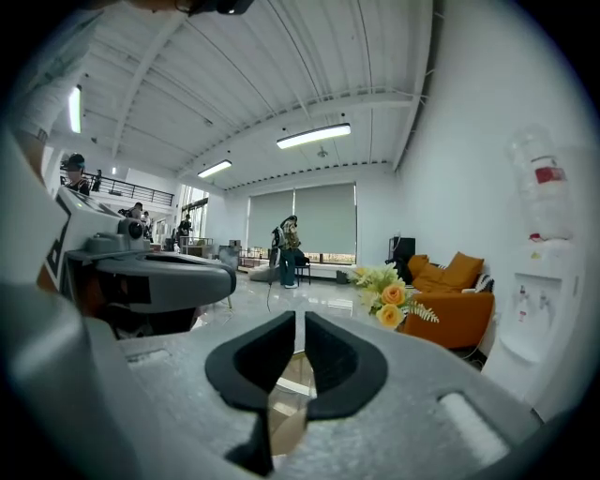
What's the additional depth of the spot at pixel (246, 129) compared with the spot at pixel (427, 187) (meters)? Answer: It's 0.48 meters farther away.
distance from camera to the spot at pixel (322, 130) (meters)? Answer: Its depth is about 1.77 meters.
How far is the spot at pixel (216, 247) from me, looking through this camera (meters)? Answer: 4.93 meters from the camera.
What's the distance from my viewpoint to the spot at pixel (414, 213) (meters)? Answer: 2.17 meters.
